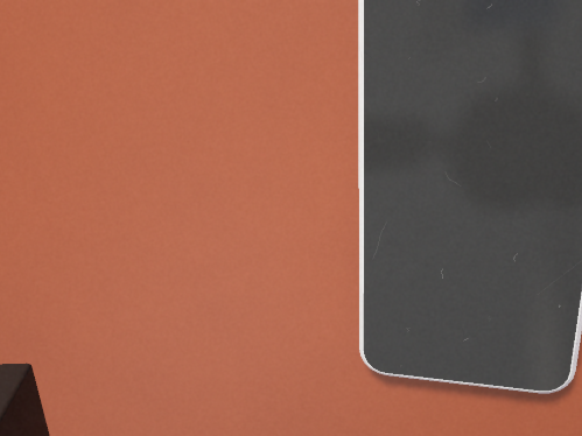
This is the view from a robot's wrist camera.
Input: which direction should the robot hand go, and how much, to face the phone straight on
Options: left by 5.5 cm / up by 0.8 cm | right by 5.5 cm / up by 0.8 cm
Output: right by 5.5 cm / up by 0.8 cm
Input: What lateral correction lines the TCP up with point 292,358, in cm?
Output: left by 0.6 cm
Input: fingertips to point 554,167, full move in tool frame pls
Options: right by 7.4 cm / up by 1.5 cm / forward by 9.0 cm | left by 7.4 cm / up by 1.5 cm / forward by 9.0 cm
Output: right by 7.4 cm / up by 1.5 cm / forward by 9.0 cm
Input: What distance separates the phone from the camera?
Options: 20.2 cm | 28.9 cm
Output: 20.2 cm
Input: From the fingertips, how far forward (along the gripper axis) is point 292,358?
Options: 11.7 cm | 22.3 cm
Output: 11.7 cm
